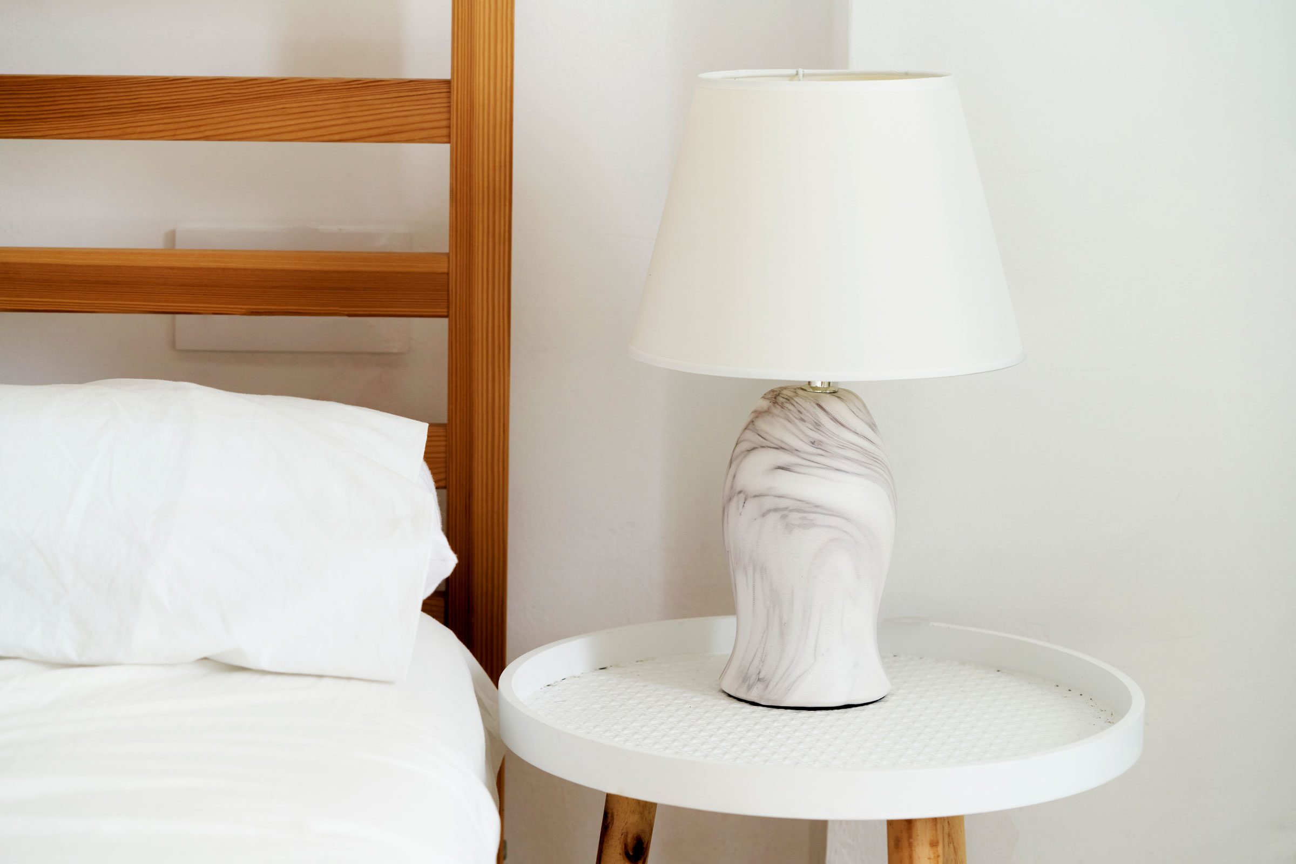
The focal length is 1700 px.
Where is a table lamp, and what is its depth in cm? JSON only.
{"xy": [817, 309], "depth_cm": 102.4}
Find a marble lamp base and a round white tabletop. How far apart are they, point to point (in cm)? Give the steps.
Marble lamp base: pixel (809, 551), depth ≈ 108.6 cm
Round white tabletop: pixel (826, 757), depth ≈ 101.5 cm
Offset in the image plane ≈ 11.8 cm
Depth offset = 108.6 - 101.5 = 7.1 cm
Straight-line distance = √(offset in the image plane² + depth offset²) = √(11.8² + 7.1²) = 13.8 cm
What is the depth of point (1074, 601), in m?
1.261
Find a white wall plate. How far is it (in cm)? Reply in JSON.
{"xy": [292, 325], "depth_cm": 136.0}
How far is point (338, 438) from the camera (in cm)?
111.8
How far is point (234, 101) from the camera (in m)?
1.235
